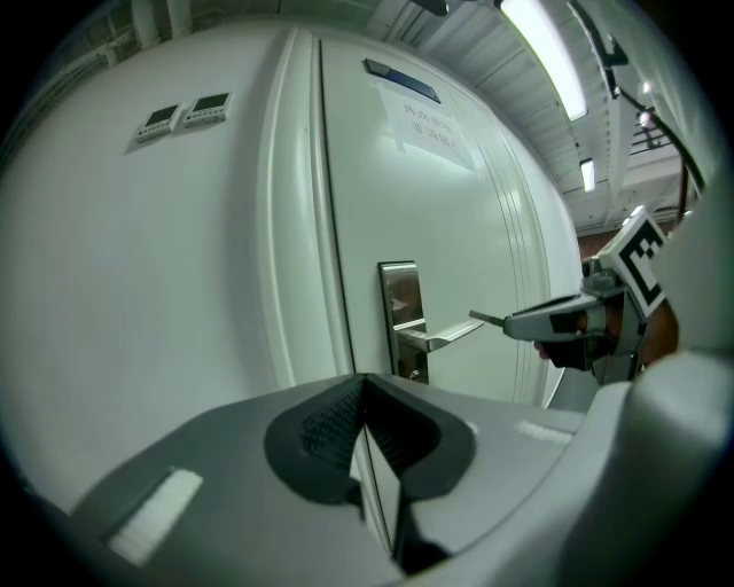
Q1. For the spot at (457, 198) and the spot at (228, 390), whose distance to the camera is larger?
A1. The spot at (457, 198), I'd say.

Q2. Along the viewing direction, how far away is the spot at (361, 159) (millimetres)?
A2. About 259 mm.

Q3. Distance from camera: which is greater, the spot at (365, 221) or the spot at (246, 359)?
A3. The more distant is the spot at (365, 221).

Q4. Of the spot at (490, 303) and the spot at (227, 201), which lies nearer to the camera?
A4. Should be the spot at (227, 201).

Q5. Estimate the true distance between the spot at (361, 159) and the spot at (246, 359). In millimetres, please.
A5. Straight line: 357 mm.

